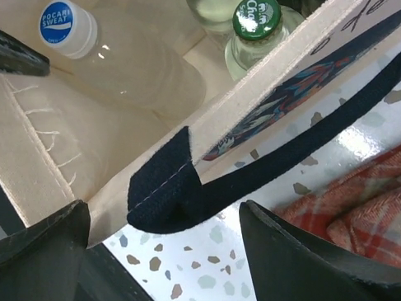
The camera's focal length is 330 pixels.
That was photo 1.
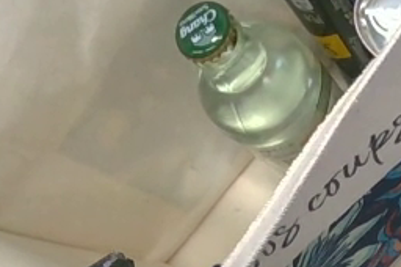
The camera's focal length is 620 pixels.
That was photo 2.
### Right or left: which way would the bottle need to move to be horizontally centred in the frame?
Left.

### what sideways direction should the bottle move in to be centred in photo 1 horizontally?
Right.

